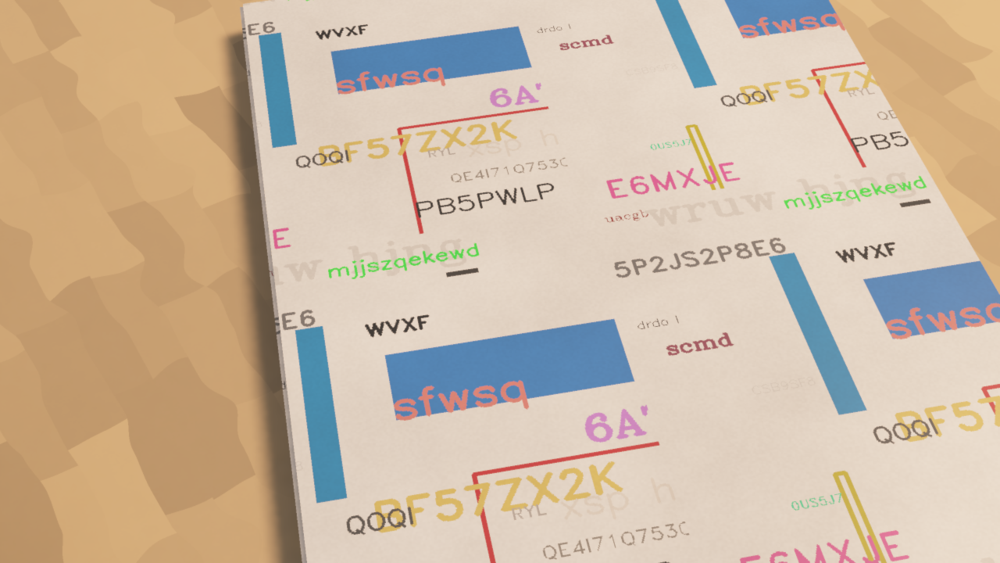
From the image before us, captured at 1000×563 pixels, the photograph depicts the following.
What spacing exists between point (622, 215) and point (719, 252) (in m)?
0.026

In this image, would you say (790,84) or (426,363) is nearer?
(426,363)

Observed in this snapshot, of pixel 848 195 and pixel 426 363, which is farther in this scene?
pixel 848 195

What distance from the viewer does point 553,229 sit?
0.355 meters

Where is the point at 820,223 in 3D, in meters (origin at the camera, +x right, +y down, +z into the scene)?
(0.077, -0.014, 0.354)

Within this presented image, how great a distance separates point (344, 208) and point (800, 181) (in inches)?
4.45

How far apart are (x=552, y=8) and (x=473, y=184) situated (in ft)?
0.248

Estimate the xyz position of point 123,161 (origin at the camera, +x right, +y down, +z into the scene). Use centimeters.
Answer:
(-10.0, -3.2, 38.9)

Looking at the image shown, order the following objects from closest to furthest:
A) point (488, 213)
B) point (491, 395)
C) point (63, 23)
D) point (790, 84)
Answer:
point (491, 395) < point (488, 213) < point (790, 84) < point (63, 23)

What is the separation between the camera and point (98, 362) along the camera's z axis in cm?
34.1

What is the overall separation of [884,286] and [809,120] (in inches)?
2.35

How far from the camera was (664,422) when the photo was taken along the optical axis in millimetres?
314

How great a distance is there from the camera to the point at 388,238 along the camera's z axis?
35.4 centimetres

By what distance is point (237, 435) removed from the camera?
32.6cm

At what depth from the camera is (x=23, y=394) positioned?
0.335 meters

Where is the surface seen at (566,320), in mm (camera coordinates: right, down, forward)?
(15, 9, 334)

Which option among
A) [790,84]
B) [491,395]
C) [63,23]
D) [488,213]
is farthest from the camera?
[63,23]

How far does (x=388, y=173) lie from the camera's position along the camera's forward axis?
370 millimetres

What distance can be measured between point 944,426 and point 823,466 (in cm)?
2.9

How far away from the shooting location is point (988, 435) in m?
0.309

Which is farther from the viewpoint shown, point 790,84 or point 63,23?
point 63,23

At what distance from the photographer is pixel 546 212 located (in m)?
0.359

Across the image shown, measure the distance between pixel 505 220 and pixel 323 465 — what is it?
0.082 meters
